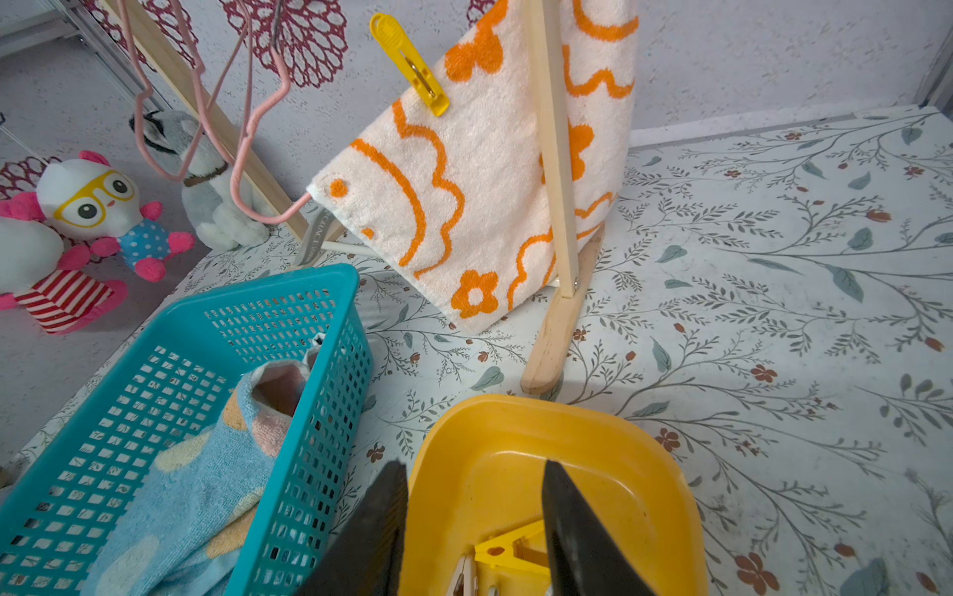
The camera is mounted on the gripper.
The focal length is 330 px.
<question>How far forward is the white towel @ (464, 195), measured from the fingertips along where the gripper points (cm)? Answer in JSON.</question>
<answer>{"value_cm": 19.5}</answer>
